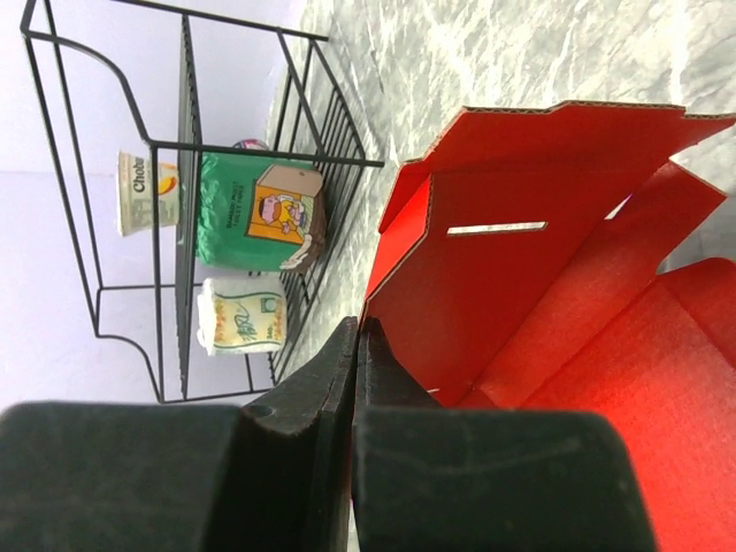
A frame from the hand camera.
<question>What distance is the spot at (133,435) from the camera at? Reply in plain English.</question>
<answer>0.032 m.</answer>
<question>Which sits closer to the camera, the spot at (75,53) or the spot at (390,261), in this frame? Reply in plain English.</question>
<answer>The spot at (390,261) is nearer.</answer>
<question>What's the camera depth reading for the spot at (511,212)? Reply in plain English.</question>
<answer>Roughly 0.132 m from the viewpoint.</answer>
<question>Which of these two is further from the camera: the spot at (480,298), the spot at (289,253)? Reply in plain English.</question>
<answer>The spot at (289,253) is the more distant one.</answer>
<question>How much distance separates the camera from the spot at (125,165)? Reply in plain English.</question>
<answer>The camera is 0.462 m from the spot at (125,165).</answer>
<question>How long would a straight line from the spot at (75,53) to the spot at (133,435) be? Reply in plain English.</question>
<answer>About 0.685 m, straight-line.</answer>
